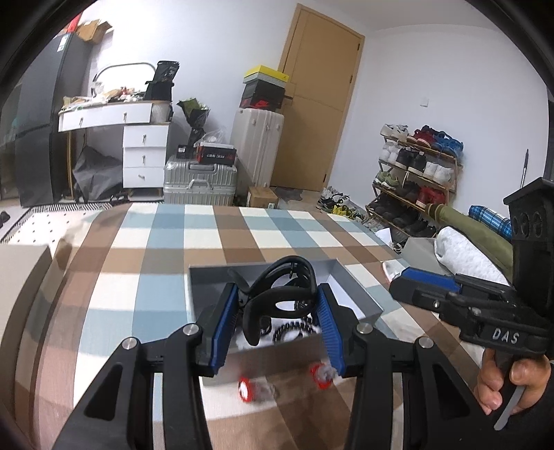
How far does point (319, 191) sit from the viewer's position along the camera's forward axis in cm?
245.2

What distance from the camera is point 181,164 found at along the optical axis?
1145 millimetres

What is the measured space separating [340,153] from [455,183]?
1.412 m

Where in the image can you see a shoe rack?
(416, 180)

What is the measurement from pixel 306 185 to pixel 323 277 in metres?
2.195

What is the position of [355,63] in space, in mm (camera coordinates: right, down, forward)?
(895, -1994, 1718)

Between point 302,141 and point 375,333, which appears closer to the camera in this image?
point 375,333

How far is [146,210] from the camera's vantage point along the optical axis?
38.5 cm

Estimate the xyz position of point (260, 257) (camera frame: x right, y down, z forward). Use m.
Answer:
(-0.028, 0.034, 0.345)

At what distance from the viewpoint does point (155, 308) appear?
203mm

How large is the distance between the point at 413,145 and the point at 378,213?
0.607m

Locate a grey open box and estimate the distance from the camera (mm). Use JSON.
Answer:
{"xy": [360, 287], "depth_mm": 225}

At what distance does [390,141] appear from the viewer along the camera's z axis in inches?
55.66

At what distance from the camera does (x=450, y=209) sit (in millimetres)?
353

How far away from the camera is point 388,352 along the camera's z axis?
6.0 cm

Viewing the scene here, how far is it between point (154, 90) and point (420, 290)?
165.4cm

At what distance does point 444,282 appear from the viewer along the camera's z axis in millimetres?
138

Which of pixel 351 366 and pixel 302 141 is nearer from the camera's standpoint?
pixel 351 366

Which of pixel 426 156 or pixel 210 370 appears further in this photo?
pixel 426 156
